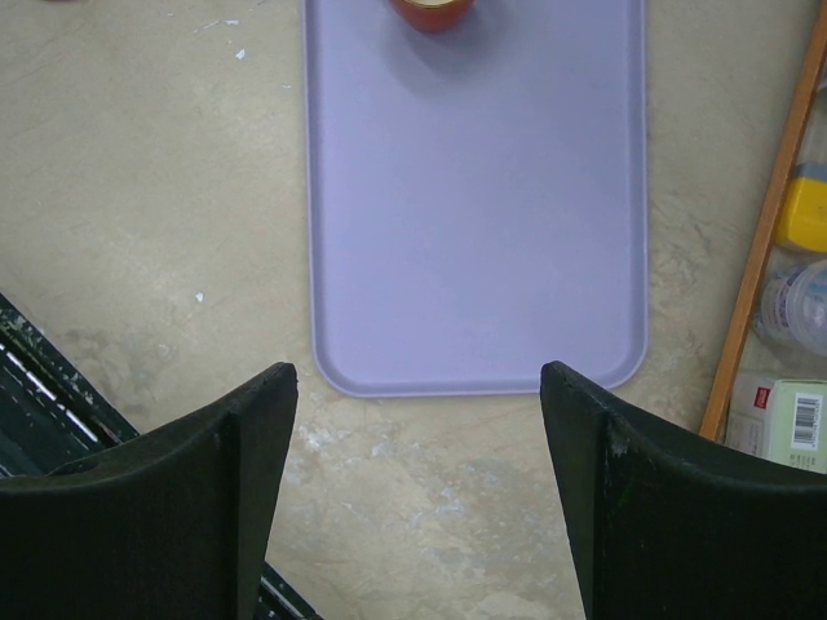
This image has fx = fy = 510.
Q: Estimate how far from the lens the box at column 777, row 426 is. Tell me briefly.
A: Close to 292 mm.
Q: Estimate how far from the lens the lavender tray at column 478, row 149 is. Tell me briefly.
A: Close to 338 mm.
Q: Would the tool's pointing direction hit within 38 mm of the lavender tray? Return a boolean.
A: False
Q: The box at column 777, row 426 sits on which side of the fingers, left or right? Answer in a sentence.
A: I'm going with right.
